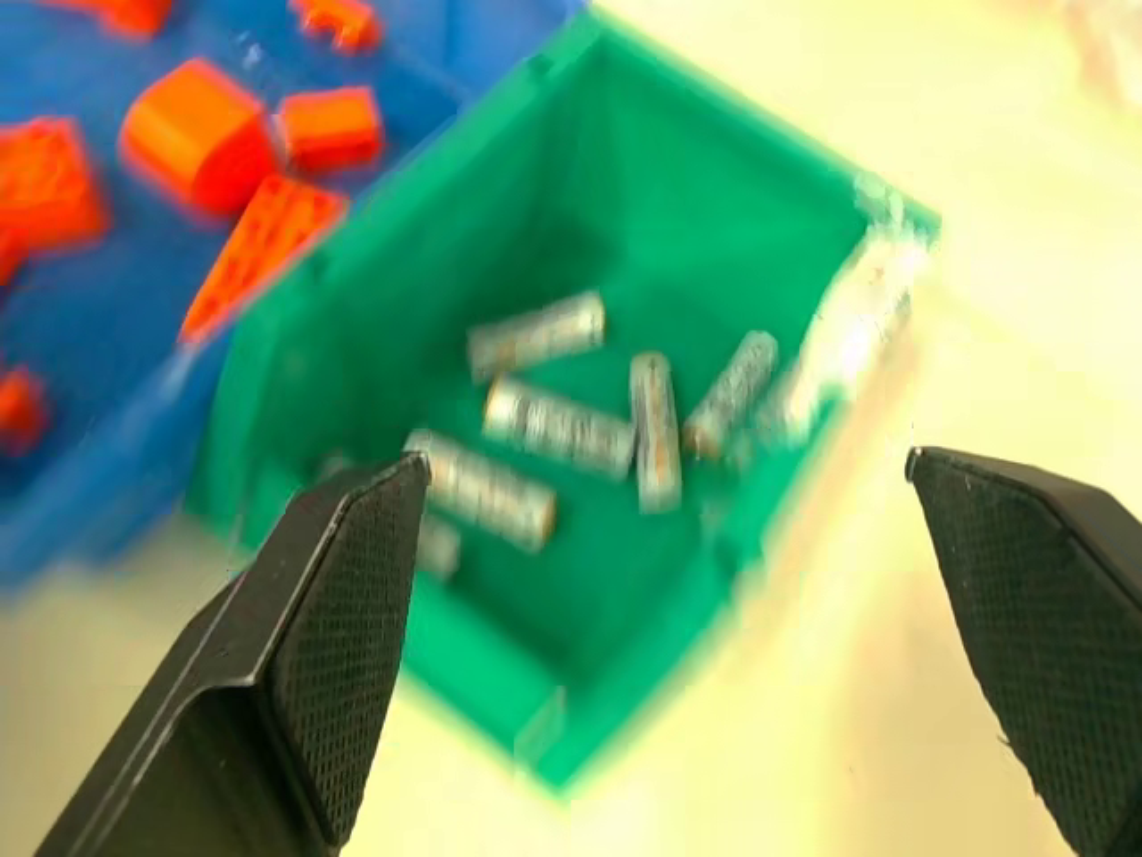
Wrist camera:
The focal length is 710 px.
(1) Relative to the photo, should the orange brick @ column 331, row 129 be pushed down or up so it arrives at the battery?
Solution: Down
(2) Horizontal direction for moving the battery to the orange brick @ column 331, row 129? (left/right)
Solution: Left
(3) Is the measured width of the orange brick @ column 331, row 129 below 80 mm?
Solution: Yes
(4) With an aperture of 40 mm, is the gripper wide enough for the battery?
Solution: Yes
